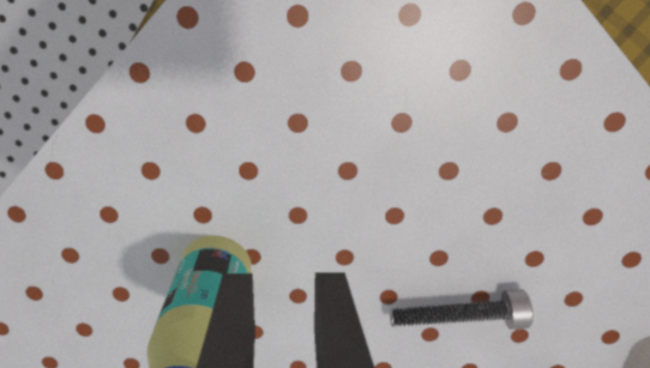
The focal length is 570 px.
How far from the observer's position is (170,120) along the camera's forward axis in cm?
30.2

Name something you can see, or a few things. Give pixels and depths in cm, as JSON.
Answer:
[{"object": "bottle", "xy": [185, 329], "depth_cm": 25.1}, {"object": "bolt", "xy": [504, 308], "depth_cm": 33.9}]

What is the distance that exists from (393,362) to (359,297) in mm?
55

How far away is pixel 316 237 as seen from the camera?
33.3 cm

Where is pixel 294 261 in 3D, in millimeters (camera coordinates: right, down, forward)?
(-19, 47, 339)

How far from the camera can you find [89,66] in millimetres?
946

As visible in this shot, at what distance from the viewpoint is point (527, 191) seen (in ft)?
1.070

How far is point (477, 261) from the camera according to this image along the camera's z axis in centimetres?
34.3

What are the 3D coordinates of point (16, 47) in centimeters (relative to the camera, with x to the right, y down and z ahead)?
(-52.7, -23.3, 92.8)

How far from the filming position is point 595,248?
342 mm

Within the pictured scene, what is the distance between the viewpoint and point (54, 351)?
360mm

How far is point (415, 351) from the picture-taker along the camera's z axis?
14.48 inches
